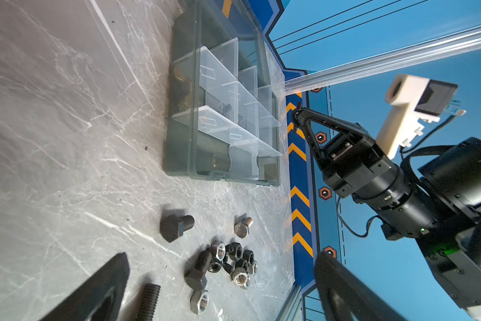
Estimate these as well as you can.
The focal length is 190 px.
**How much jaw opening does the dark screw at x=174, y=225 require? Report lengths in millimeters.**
24

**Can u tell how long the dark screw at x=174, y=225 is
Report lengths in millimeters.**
38

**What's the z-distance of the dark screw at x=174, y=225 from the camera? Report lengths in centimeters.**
20.5

